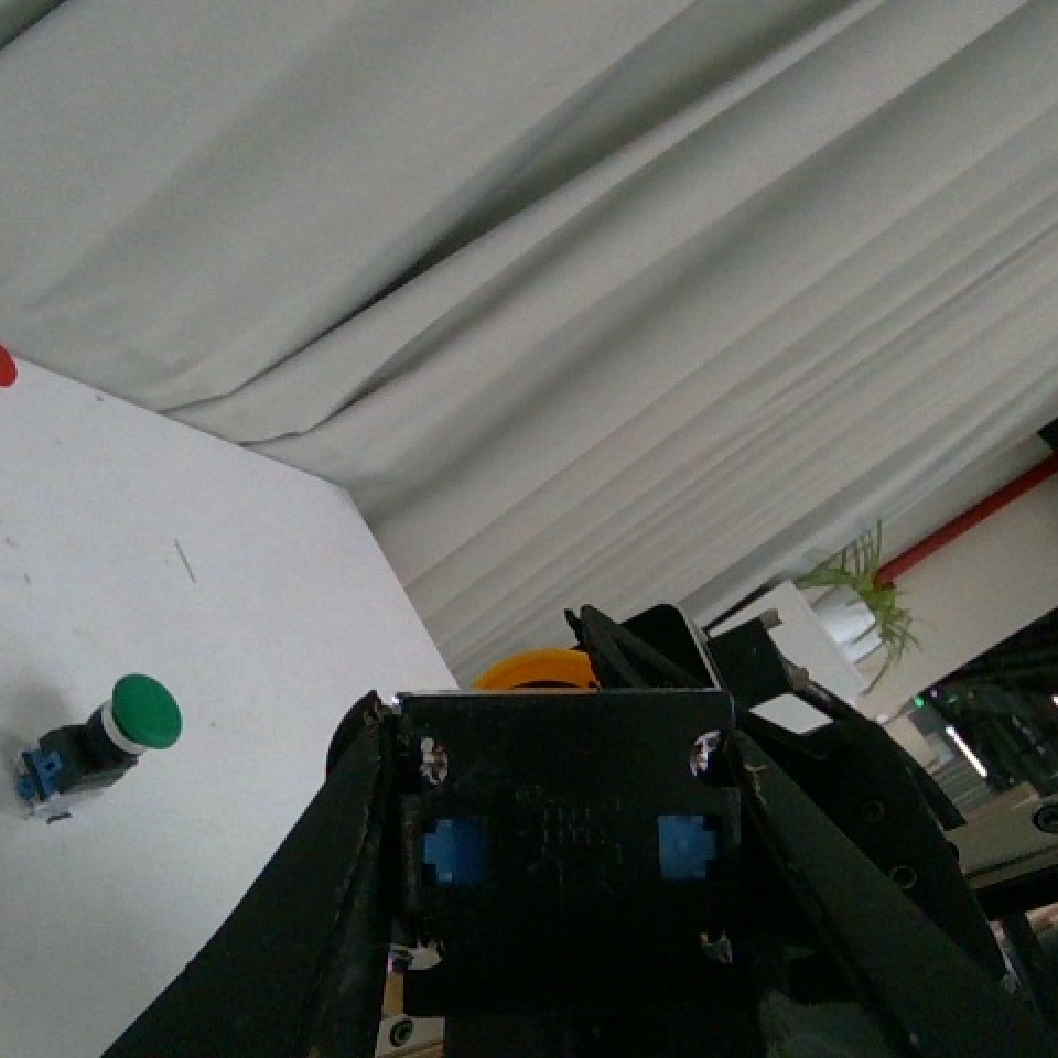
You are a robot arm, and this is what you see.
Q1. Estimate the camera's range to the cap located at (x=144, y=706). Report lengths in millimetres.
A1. About 398 millimetres.

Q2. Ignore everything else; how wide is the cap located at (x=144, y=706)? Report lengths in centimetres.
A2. I'd estimate 3.6 centimetres.

